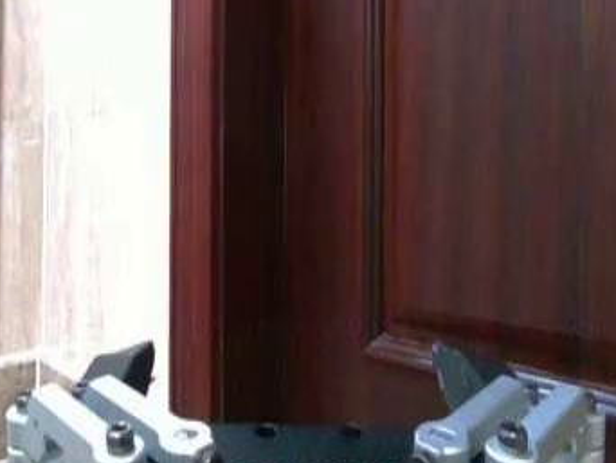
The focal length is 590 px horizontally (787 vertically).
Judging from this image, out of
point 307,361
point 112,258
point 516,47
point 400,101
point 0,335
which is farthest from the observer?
point 0,335

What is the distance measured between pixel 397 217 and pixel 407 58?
4.73 inches

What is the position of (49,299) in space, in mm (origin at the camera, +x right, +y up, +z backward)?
(-404, -80, -904)

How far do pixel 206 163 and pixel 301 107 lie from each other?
0.124 meters

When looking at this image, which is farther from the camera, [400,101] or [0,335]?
[0,335]

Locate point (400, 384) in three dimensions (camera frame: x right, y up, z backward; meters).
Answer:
(0.091, -0.112, -0.603)

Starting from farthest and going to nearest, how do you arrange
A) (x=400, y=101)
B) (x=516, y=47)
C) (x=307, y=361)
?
(x=307, y=361) → (x=400, y=101) → (x=516, y=47)

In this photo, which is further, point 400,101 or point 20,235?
point 20,235

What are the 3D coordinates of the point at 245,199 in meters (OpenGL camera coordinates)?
(-0.071, 0.029, -0.675)

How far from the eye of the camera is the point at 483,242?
21.50 inches

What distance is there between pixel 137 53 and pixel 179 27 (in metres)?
0.123

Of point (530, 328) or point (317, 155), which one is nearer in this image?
point (530, 328)

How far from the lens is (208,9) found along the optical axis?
2.075 feet

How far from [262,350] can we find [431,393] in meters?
0.205

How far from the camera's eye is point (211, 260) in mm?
651

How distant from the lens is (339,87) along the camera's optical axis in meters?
0.648

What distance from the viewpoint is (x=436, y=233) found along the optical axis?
22.67 inches

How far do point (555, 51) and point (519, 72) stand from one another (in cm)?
3.2

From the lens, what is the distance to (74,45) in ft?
2.837

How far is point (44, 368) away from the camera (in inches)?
35.71

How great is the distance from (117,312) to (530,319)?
0.511 metres

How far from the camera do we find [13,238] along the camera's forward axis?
915 mm

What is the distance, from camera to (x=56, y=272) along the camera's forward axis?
893mm
